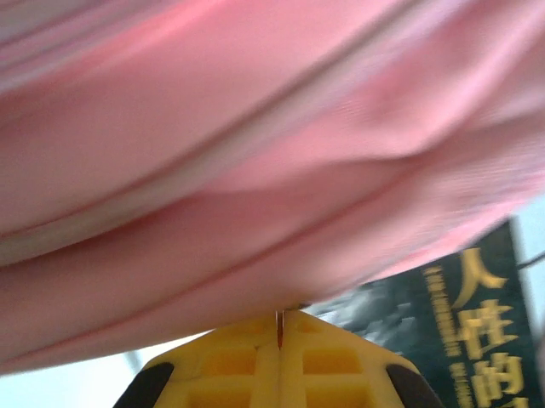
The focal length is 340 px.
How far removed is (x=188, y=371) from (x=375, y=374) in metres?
0.034

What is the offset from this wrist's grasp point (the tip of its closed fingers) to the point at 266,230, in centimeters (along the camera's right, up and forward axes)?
(-0.3, 2.5, 3.1)

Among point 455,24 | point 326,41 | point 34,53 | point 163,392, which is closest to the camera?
point 163,392

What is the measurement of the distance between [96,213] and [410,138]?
133 mm

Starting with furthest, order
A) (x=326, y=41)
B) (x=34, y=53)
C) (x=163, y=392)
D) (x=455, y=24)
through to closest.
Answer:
1. (x=455, y=24)
2. (x=326, y=41)
3. (x=34, y=53)
4. (x=163, y=392)

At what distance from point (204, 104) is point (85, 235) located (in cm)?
6.8

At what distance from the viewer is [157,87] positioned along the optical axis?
0.124 m

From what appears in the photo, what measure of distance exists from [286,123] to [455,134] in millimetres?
84

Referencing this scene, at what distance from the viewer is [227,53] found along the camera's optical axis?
0.128 meters

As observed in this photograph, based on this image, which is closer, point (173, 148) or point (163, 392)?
point (163, 392)

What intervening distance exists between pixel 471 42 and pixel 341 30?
0.074 meters

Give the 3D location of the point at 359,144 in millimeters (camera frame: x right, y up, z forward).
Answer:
(38, 26, 142)

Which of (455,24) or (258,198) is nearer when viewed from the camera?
(258,198)

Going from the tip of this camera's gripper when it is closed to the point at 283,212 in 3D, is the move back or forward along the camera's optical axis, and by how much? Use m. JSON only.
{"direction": "forward", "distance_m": 0.035}

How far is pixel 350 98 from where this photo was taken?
0.143 meters

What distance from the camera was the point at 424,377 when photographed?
186 millimetres

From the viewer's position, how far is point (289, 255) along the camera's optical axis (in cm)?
11.8

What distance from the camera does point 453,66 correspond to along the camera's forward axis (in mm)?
162

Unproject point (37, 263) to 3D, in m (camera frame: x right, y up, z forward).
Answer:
(-0.086, -0.021, 0.123)

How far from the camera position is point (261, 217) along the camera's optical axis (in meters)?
0.127

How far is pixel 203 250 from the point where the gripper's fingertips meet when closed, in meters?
0.043

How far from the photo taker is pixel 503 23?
0.536 feet

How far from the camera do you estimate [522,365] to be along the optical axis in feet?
0.671

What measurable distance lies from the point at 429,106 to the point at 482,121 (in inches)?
1.35

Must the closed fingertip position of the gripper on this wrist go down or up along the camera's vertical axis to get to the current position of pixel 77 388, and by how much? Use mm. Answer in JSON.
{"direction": "down", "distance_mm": 41}

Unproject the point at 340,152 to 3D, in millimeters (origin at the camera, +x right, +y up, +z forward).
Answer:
(29, 22, 140)

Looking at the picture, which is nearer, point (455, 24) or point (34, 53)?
point (34, 53)
